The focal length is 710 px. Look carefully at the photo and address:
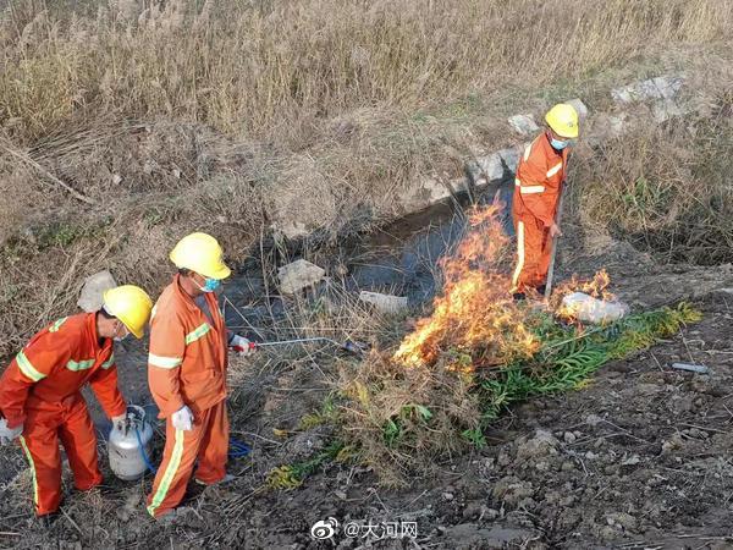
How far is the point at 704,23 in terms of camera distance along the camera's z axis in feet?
39.1

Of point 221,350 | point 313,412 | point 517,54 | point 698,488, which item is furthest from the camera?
point 517,54

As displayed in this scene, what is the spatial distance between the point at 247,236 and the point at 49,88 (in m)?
2.76

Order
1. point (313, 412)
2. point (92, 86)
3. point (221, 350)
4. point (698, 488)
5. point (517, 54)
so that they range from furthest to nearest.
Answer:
point (517, 54), point (92, 86), point (313, 412), point (221, 350), point (698, 488)

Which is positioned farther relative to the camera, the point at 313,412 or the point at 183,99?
the point at 183,99

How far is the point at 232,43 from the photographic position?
9.35m

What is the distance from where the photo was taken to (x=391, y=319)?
598 cm

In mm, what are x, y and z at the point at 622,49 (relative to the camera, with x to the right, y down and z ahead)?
(4058, -3574, 11297)

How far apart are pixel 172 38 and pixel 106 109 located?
4.66ft

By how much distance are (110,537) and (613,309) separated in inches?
144

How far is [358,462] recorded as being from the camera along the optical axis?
13.7 feet

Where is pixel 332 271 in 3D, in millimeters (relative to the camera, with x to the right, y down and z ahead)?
(-360, -33, 7625)

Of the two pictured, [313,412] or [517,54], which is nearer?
[313,412]

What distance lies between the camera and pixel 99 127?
26.7 ft

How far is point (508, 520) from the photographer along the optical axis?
11.6 ft

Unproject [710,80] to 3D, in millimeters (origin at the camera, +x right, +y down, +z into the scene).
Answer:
(5197, -2944, 10766)

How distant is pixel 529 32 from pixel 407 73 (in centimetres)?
267

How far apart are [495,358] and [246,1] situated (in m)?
8.20

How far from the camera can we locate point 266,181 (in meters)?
8.22

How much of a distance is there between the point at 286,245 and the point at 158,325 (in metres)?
4.29

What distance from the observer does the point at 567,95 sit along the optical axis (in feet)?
33.7

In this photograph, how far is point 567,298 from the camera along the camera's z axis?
17.3ft

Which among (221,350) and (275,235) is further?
(275,235)
